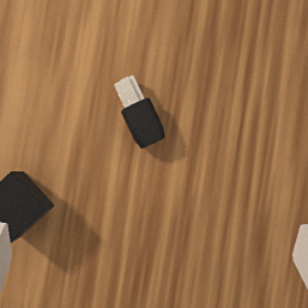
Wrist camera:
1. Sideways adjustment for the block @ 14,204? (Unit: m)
0.063 m to the left
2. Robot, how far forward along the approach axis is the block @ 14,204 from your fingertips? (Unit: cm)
Roughly 7.5 cm
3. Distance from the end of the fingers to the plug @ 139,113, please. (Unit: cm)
Roughly 10.9 cm
